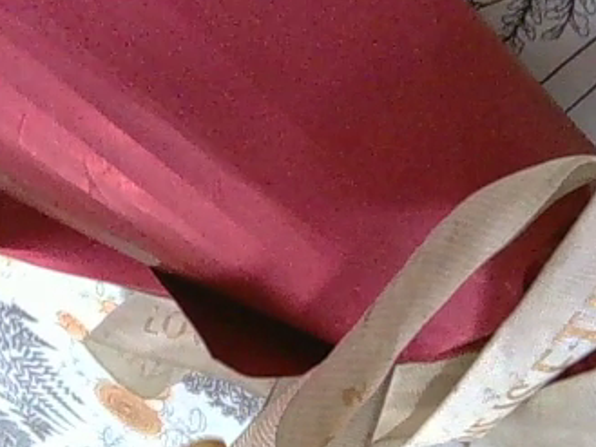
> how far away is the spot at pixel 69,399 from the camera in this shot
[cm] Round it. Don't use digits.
Thirty-seven centimetres
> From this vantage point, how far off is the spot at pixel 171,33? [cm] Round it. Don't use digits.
Nine centimetres
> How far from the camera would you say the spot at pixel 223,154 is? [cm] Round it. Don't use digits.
Ten centimetres
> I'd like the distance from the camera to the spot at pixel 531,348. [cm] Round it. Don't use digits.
Ten centimetres
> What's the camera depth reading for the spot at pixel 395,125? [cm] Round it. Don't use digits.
Ten centimetres
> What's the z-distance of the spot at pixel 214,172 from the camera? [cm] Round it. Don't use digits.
Ten centimetres
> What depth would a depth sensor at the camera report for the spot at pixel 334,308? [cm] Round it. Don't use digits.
Eleven centimetres
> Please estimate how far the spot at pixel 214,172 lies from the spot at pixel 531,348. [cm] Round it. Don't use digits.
Five centimetres
